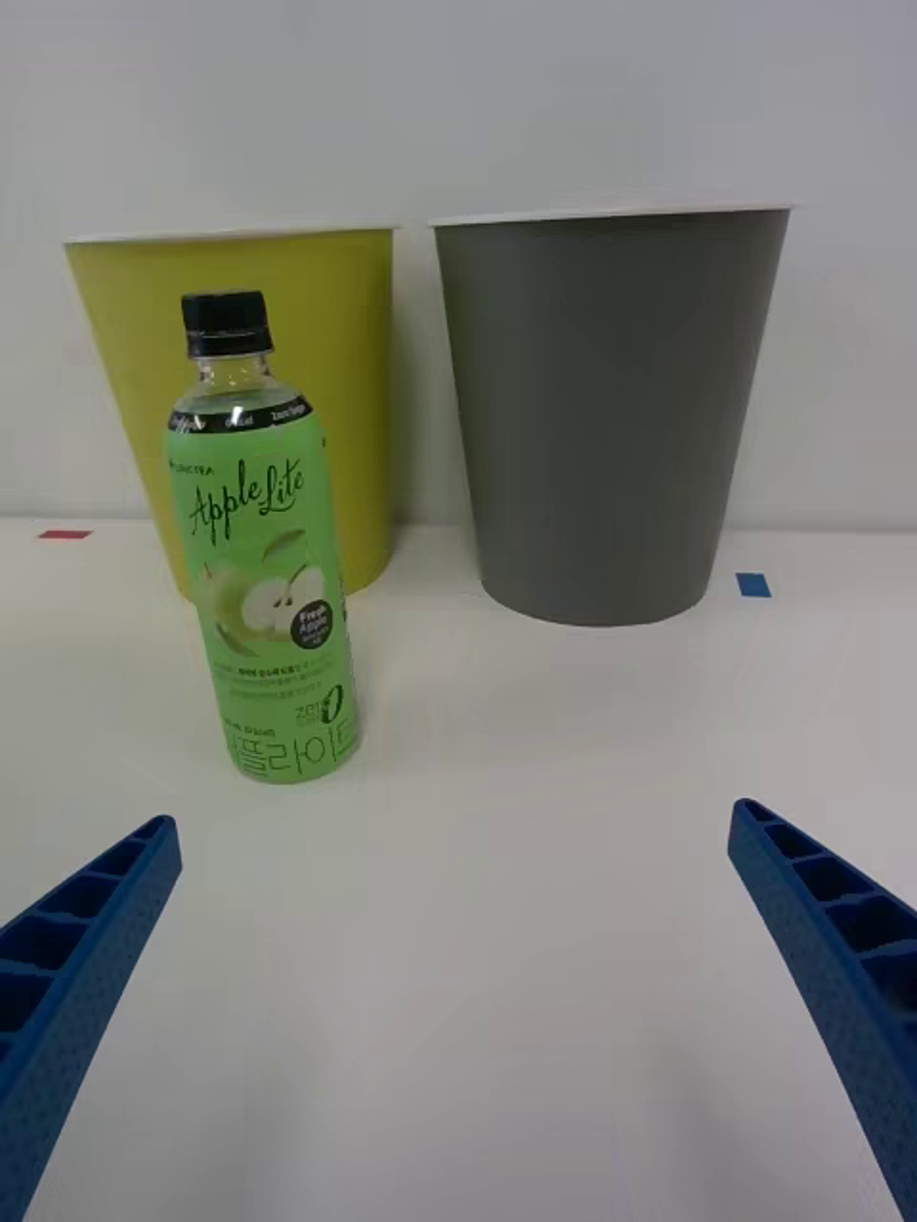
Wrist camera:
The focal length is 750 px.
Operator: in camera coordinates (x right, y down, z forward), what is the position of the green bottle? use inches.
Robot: (-3.0, -2.0, 10.7)
